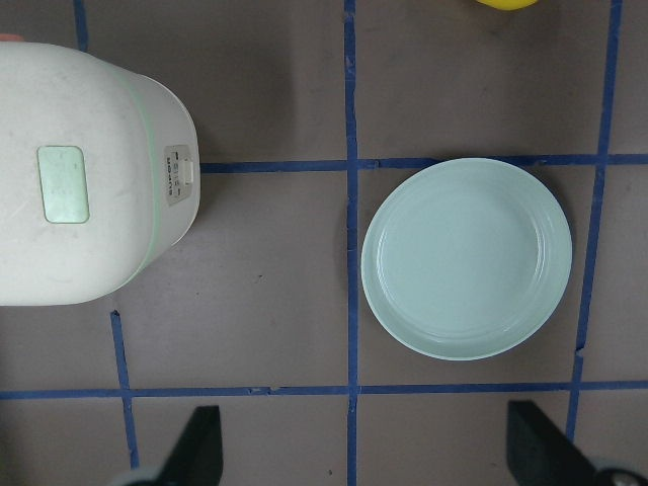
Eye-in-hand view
Which object, the point at x=362, y=269 or the point at x=68, y=430, has more distance to the camera? -> point at x=68, y=430
If I'm looking through this camera, how far away is the point at x=584, y=302, in inches? -> 18.8
Distance of the point at x=137, y=326 relative to the point at x=362, y=269, in inches? -> 9.7
Say the depth of the point at x=212, y=329. (Unit: inches) -> 19.3
Give the 3D distance separating the point at x=584, y=302 and the point at x=212, y=329. (Unit: inches) -> 15.2
The point at x=350, y=307 is how far from the camera, in inches? -> 19.0
